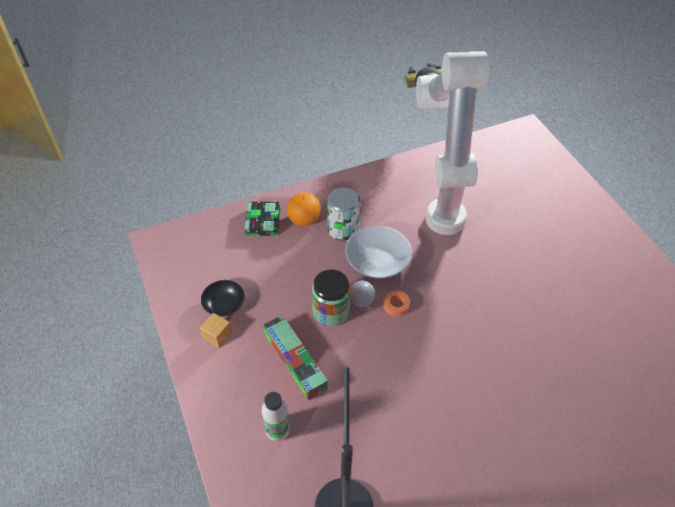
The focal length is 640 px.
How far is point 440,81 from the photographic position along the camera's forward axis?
4.487ft

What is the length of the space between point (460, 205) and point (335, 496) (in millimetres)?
708

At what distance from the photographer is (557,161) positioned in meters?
1.685

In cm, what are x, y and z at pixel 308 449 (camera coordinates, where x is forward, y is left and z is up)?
(119.5, 5.3, -36.5)

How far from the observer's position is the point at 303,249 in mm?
1493

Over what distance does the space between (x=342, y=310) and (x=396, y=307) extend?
12.6 centimetres

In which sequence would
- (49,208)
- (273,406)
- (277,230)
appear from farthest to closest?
1. (49,208)
2. (277,230)
3. (273,406)

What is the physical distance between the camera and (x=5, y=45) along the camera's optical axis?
218.5 cm

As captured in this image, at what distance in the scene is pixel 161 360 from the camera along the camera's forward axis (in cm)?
202.5

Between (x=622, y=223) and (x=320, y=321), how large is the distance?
78.4 centimetres

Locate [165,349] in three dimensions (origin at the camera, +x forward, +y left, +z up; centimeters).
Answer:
(132.5, 35.4, -19.7)

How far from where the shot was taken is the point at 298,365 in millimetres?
1262

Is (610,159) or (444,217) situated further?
(610,159)

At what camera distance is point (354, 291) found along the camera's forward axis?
135.9 cm

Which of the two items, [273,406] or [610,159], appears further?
[610,159]

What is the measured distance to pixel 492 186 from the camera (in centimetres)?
162.6

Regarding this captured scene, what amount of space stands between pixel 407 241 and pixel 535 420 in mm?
477
